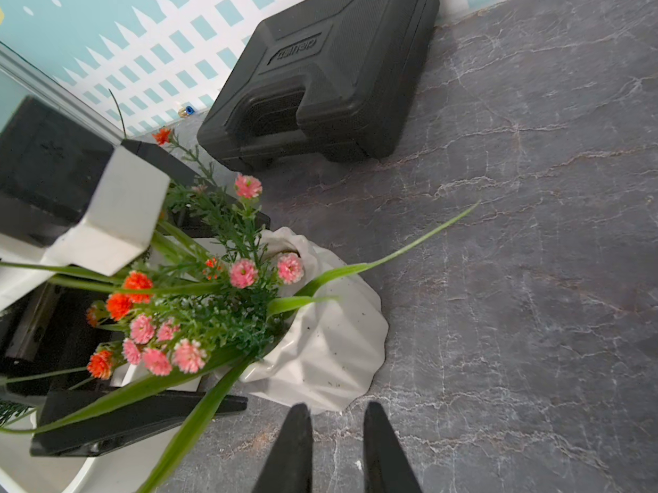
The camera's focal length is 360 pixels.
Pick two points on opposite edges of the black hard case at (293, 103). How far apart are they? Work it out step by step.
Actual size ≈ 26.0 cm
Edges: (203, 148), (433, 35)
Apparent size = sqrt((433 - 203)^2 + (148 - 35)^2) = 256 px
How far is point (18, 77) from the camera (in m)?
0.73
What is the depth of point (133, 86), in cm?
69.5
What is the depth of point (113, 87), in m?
0.72
